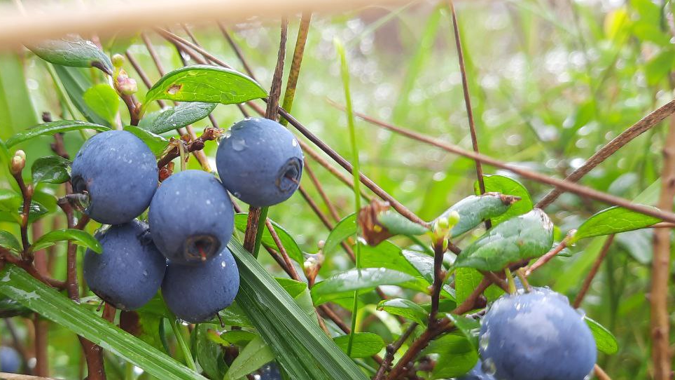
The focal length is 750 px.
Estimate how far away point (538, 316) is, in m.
0.068
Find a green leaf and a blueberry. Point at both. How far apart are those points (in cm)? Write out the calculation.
Green leaf: at (205, 86), depth ≈ 8.0 cm
Blueberry: at (537, 344), depth ≈ 6.8 cm
Offset in the image plane ≈ 4.0 cm
Depth offset = 8.0 - 6.8 = 1.2 cm
Total distance = sqrt(offset in the image plane^2 + depth offset^2) = sqrt(4.0^2 + 1.2^2) = 4.2 cm
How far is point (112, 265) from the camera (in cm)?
7.7
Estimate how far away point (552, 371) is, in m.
0.068
